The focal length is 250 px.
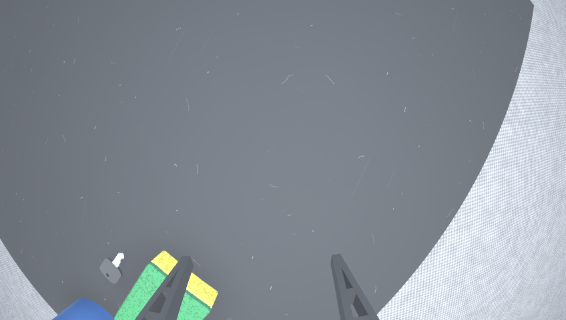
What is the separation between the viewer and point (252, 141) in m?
0.19

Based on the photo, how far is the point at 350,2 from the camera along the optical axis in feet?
0.59

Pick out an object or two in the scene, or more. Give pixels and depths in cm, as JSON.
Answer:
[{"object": "sponge", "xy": [151, 280], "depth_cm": 16.3}, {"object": "key", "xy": [112, 268], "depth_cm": 19.2}]

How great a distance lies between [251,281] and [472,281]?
131.0 centimetres

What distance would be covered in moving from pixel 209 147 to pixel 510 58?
33.2cm

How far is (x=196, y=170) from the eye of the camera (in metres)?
0.19

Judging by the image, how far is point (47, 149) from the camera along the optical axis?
0.19 metres

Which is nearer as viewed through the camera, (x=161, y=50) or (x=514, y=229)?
(x=161, y=50)

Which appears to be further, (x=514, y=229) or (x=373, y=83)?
(x=514, y=229)

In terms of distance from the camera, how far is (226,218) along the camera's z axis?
19.1cm

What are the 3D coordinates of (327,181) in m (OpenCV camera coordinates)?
(0.034, 0.016, 0.190)

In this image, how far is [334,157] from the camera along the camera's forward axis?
189mm

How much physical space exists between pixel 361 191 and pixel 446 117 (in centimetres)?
10.3

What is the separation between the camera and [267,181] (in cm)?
19.0

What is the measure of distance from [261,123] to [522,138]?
141.9 cm

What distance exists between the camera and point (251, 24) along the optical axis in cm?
18.3

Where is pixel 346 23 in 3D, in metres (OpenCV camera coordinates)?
(0.053, -0.114, 0.183)
